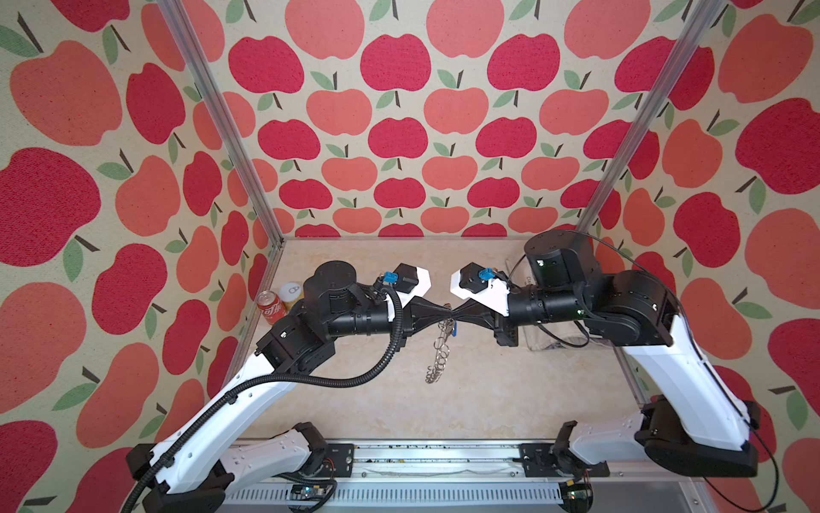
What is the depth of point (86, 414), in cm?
53.7
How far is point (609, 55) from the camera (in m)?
0.810
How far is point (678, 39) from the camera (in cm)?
76.6
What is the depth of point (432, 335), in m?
0.524
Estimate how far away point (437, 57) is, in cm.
82.5
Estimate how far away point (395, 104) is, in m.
0.911
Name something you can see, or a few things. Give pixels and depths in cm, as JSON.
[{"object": "front aluminium rail frame", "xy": [385, 477], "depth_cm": 73.5}]
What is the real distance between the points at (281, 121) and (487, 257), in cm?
82.7
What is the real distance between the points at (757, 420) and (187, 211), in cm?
111.6
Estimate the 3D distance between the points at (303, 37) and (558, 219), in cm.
102.0
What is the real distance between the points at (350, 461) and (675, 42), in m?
1.291
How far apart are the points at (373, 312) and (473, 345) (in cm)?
55.7
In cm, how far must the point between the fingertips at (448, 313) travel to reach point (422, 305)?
5.5
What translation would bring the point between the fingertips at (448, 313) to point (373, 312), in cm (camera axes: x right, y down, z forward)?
-12.0, -0.8, -4.7
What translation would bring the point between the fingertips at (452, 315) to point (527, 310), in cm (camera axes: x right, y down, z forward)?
9.0, -2.2, -9.7
